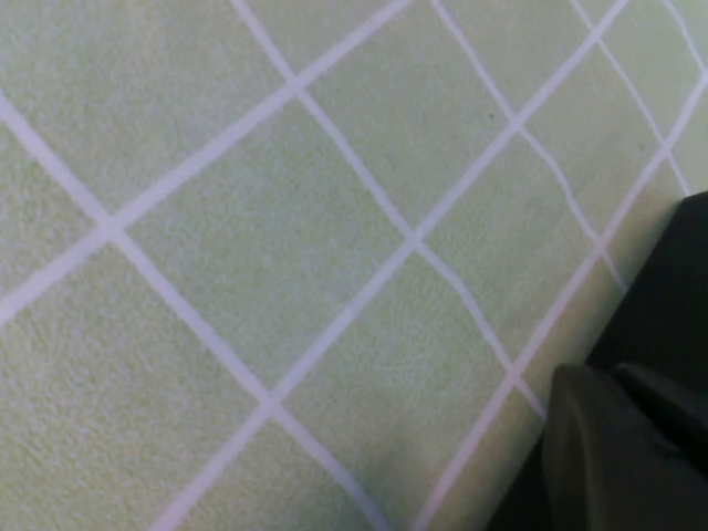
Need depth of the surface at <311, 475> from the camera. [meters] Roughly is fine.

0.12 m.

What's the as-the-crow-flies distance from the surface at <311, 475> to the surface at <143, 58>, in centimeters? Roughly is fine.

8 cm.

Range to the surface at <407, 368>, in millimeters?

134 mm.

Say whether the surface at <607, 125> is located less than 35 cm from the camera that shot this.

Yep.

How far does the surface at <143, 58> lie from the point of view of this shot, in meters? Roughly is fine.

0.12 m.

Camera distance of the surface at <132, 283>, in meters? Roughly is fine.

0.11 m.

